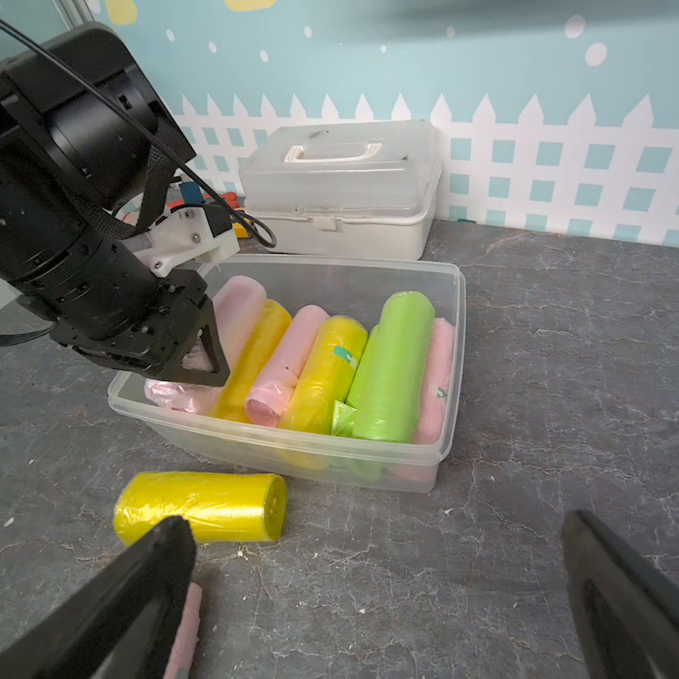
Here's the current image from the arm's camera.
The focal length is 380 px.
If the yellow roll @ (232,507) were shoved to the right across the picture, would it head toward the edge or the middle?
the middle
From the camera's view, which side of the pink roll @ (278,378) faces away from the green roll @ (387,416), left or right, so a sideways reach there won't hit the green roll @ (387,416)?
left
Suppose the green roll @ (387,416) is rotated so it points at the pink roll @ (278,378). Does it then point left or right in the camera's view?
left
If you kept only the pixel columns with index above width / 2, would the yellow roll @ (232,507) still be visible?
no
